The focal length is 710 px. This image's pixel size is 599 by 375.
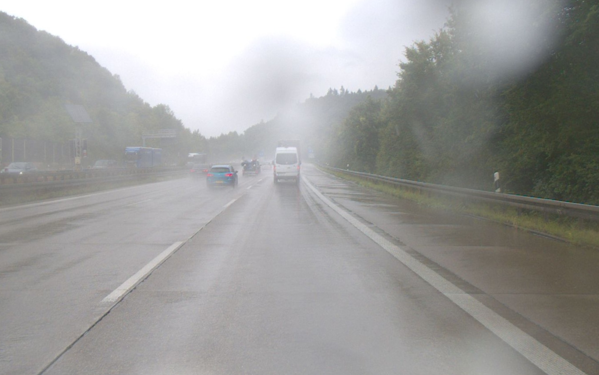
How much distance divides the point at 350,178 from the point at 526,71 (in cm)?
3215

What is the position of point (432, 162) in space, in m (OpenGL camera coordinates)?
(8.48, 1.55, -45.76)

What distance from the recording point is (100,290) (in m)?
8.28

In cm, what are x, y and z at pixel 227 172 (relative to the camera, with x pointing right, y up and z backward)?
(-429, 85, -4238)

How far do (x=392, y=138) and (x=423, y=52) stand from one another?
16461 mm

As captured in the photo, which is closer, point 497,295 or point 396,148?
point 497,295

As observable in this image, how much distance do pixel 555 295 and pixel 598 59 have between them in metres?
15.2

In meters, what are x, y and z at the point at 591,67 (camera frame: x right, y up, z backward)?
(9.03, 3.54, -22.24)

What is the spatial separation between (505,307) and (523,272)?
105 inches

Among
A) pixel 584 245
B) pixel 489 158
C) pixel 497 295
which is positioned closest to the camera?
pixel 497 295

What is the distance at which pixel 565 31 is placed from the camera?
22.1 metres

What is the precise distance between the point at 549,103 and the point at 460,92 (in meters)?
11.9

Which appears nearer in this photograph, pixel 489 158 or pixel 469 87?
pixel 489 158

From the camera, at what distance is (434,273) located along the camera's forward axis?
992cm

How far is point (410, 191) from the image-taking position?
34003 millimetres

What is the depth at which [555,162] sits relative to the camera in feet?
82.7

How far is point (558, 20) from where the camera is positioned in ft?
78.4

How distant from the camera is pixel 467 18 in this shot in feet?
92.7

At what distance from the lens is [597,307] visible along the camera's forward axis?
25.1ft

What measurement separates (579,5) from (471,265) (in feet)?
52.7

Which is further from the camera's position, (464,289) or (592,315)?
(464,289)

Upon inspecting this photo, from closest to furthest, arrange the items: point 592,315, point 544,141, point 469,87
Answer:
1. point 592,315
2. point 544,141
3. point 469,87

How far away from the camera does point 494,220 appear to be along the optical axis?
62.3 ft
